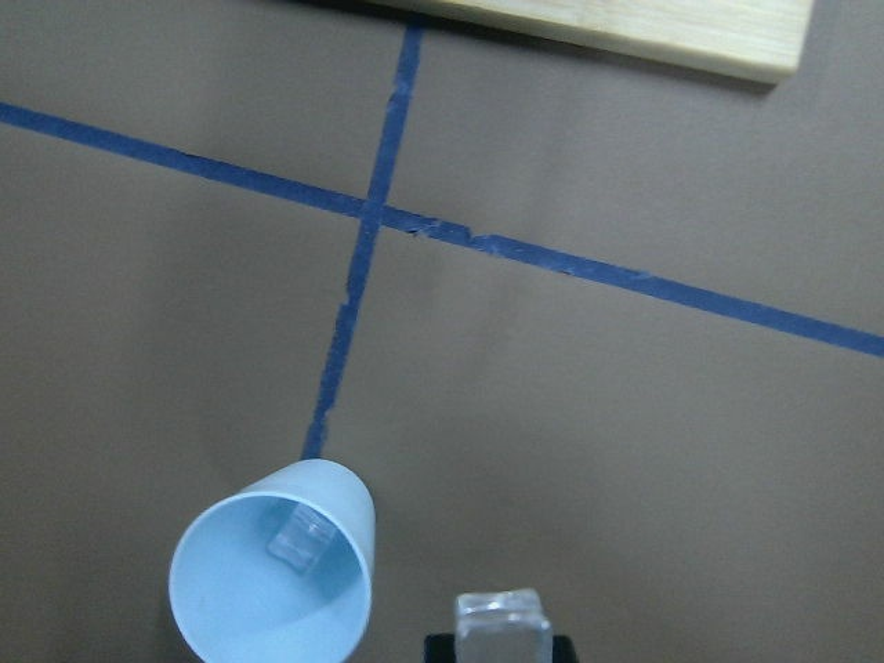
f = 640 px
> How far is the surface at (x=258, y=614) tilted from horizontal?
roughly 83°
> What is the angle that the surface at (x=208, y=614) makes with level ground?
roughly 83°
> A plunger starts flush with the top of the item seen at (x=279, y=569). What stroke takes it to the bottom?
roughly 0.077 m
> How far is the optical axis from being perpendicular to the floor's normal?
roughly 85°
